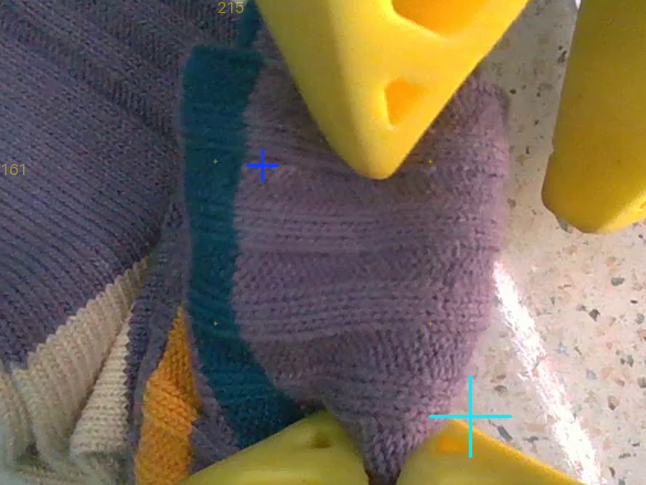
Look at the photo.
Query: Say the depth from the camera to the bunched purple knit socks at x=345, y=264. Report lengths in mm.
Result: 82
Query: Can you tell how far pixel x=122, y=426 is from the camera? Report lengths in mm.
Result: 109
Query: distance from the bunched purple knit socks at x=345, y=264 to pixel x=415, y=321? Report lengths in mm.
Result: 13
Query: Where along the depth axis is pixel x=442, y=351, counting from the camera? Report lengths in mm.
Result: 76
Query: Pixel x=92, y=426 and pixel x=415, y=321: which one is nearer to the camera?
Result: pixel x=415, y=321
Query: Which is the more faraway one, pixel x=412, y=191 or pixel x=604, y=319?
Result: pixel x=604, y=319
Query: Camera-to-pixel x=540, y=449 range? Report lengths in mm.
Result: 130
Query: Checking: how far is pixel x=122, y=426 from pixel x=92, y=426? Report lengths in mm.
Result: 5
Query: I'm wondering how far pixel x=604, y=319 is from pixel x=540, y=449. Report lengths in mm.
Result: 34
